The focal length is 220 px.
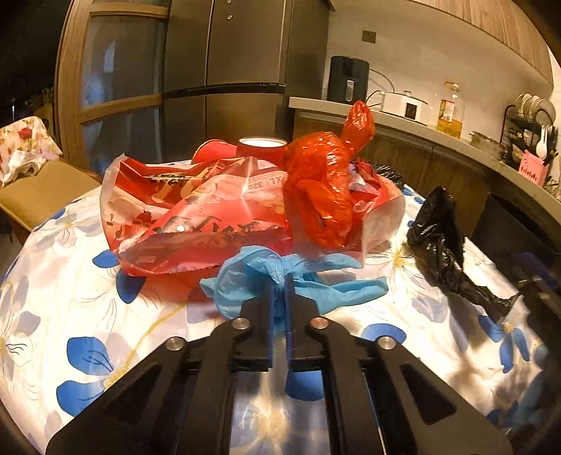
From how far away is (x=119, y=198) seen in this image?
4.32 inches

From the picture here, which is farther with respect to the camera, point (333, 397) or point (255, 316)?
point (255, 316)

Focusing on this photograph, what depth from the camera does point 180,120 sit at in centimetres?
93.4

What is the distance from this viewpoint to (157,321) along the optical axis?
115 mm

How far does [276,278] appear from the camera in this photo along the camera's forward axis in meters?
0.110

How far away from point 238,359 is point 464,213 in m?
1.074

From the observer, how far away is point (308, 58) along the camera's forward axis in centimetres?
83.1

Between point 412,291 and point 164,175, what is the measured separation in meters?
0.229

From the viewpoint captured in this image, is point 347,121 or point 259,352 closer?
point 259,352

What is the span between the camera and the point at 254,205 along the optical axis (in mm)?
145

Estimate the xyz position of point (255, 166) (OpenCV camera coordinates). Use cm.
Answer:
(-1.8, -4.8, 16.0)

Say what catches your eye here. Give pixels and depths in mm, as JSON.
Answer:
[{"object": "blue bag", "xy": [245, 277], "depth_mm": 111}]

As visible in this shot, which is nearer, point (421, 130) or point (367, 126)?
point (367, 126)

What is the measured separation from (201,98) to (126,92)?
462 millimetres

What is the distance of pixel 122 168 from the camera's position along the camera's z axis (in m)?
0.118

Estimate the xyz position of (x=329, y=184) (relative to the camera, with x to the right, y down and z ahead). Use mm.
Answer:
(32, -29, 135)

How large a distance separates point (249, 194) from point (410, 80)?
1.430m

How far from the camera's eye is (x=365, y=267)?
18.8 cm
